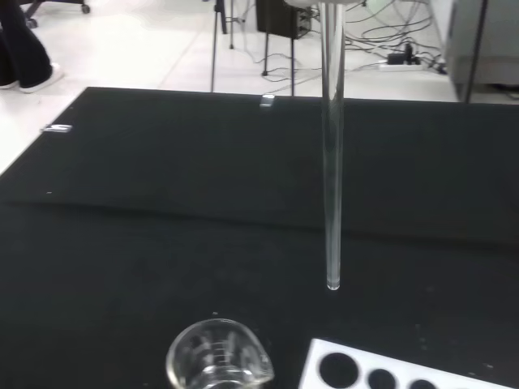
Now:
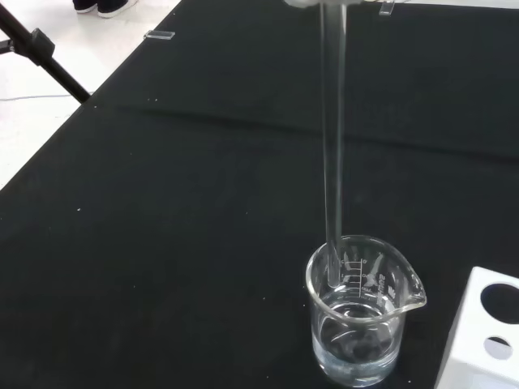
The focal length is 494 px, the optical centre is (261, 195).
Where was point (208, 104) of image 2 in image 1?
[101, 194]
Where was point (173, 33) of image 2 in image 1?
[70, 127]
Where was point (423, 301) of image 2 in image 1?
[271, 375]
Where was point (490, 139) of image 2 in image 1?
[349, 217]
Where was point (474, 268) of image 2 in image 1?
[314, 341]
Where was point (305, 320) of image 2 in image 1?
out of view
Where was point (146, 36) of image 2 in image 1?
[43, 130]
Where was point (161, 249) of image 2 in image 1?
[47, 343]
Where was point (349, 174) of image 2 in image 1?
[230, 256]
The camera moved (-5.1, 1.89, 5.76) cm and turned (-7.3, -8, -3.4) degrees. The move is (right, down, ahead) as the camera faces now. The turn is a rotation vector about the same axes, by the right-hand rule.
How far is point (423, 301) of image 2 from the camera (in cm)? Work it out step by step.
Same point in image 1: (271, 375)
Lens distortion: small
With the camera's turn undone = (271, 375) rotated by (7.3, 8, 3.4) degrees = (330, 310)
Parallax in x = 330 − 423 = -93 px
Pixels from centre = 330 − 261 = 69 px
Depth = (focal length × move right − pixels from centre × move ahead) / parallax = (494 × (-5.1) − 69 × 5.76) / (-93) = (-2519.4 − 397.44) / (-93) = -2916.84 / (-93) = 31.4 cm
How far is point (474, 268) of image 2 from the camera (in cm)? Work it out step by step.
Same point in image 1: (314, 341)
Lens distortion: small
With the camera's turn undone = (314, 341) rotated by (7.3, 8, 3.4) degrees = (376, 282)
Parallax in x = 376 − 474 = -98 px
Pixels from centre = 376 − 261 = 115 px
Depth = (focal length × move right − pixels from centre × move ahead) / parallax = (494 × (-5.1) − 115 × 5.76) / (-98) = (-2519.4 − 662.4) / (-98) = -3181.8 / (-98) = 32.5 cm
